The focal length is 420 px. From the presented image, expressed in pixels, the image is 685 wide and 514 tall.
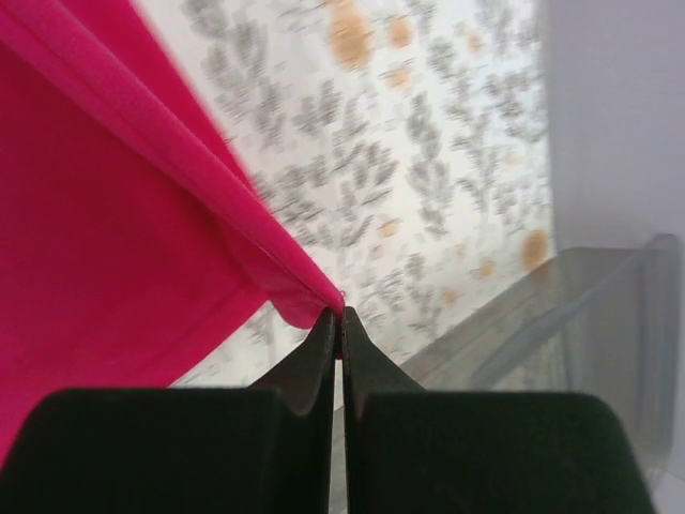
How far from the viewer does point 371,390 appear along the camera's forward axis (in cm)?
7.8

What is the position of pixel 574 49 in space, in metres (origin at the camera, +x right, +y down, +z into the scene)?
(0.194, -0.178, 0.350)

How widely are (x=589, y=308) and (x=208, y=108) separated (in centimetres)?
40.7

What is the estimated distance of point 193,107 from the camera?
0.209 m

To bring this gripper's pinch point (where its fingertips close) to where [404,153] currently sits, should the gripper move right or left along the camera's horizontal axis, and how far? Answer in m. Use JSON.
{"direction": "right", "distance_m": 0.043}

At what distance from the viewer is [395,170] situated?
0.943 ft

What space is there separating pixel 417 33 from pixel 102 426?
0.981 feet

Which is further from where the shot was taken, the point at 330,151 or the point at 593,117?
the point at 593,117

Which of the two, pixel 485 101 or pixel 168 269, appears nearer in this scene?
pixel 168 269

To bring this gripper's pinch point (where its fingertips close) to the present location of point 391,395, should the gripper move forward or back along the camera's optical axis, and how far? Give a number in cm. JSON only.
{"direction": "back", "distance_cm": 11.6}

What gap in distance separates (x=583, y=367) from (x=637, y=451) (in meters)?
0.103

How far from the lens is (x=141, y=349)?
0.222 meters

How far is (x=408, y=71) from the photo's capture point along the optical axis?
0.276 metres

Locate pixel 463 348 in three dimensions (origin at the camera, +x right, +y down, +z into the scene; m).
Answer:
(0.103, 0.074, 0.356)

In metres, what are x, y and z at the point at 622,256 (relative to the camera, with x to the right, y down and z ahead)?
(0.231, -0.004, 0.345)

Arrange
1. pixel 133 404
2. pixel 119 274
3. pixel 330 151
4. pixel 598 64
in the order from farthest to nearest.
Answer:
pixel 598 64 > pixel 330 151 > pixel 119 274 > pixel 133 404

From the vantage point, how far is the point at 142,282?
0.699ft

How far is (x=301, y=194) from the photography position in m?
0.254

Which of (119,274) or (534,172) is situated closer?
(119,274)

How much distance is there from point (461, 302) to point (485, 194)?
0.299 ft

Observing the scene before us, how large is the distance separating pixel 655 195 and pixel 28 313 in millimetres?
444

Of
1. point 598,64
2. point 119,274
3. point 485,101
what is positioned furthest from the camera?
point 598,64

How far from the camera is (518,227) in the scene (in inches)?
14.64

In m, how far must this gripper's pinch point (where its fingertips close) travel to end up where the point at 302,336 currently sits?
0.133

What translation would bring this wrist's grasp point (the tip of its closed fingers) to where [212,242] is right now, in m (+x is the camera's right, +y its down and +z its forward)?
(-0.068, -0.029, 0.075)

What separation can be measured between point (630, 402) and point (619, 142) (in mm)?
278

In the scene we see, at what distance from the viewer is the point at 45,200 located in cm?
18.3
